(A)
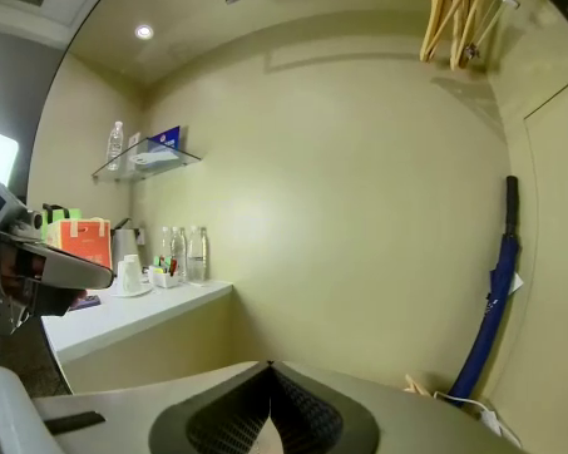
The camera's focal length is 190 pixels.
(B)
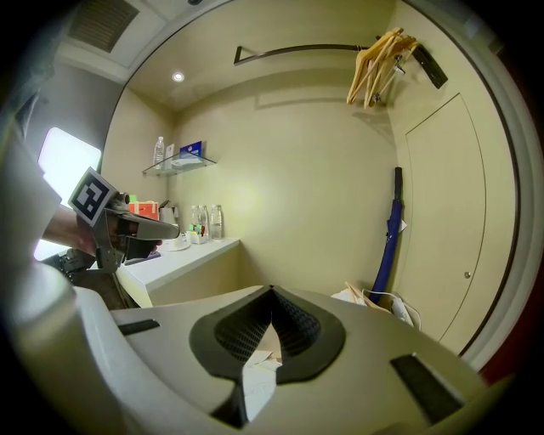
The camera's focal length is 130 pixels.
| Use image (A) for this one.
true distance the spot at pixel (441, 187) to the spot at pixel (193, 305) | 78 cm |
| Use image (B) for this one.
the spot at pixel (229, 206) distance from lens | 78 cm |
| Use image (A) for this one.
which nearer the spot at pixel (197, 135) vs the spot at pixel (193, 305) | The spot at pixel (193, 305) |
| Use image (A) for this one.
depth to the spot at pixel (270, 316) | 61 cm |
